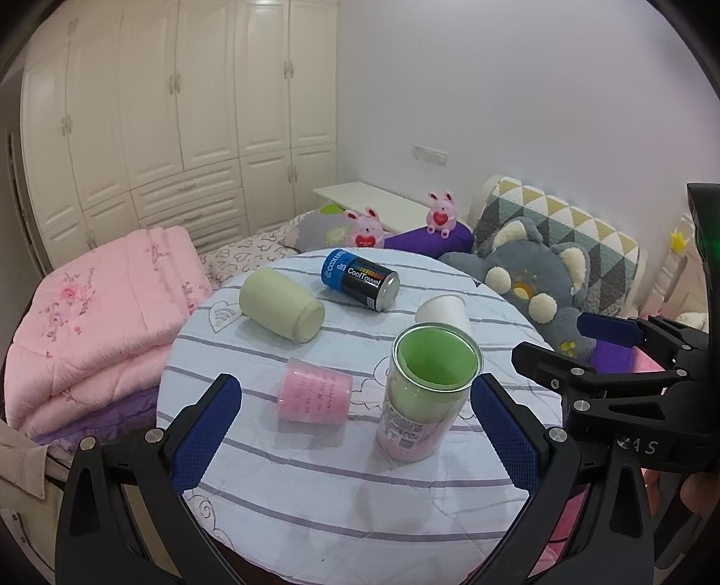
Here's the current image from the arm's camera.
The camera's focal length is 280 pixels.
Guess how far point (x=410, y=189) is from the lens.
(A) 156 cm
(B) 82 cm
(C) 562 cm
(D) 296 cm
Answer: (A)
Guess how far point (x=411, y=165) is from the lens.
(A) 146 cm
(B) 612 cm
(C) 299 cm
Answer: (A)
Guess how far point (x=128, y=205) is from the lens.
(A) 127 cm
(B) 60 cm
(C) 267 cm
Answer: (A)
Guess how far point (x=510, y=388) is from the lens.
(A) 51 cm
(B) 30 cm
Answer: (B)
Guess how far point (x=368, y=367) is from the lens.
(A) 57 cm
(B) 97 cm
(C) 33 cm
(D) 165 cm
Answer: (C)
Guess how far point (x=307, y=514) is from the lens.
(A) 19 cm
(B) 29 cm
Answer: (A)
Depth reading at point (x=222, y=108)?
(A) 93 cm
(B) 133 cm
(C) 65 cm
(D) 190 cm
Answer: (B)
